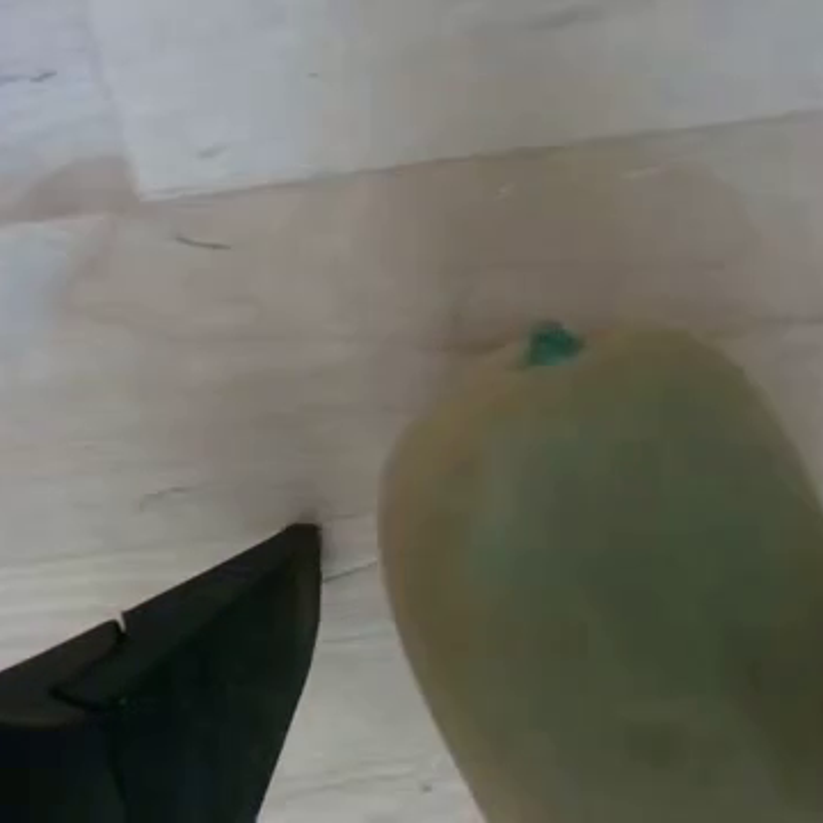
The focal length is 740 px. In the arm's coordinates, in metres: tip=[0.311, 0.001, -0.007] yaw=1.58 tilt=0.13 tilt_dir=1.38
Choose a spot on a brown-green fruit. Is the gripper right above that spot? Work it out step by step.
Brown-green fruit: at (625, 574)
Going straight down, the gripper lands at: (579, 547)
Gap right in the image ~ 0.002 m
Gap up in the image ~ 0.006 m, ignoring height (the point only appears below the landing spot because of the viewpoint)
Image right, in the arm's axes = (cos(yaw), sin(yaw)) = (cos(1.58), sin(1.58)) = (-0.009, 1.000)
Image up, in the arm's axes = (-sin(yaw), cos(yaw)) = (-1.000, -0.009)
Move = gap right * image right + gap up * image up = 0.002 * (-0.009, 1.000) + 0.006 * (-1.000, -0.009) = (-0.006, 0.002) m
Target = tip + move = (0.311, 0.001) + (-0.006, 0.002) = (0.305, 0.003) m
Length of the move = sqrt((-0.006)**2 + 0.002**2) = 0.006 m
Lined up (within 0.02 m)? 0.006 < 0.02, so yes
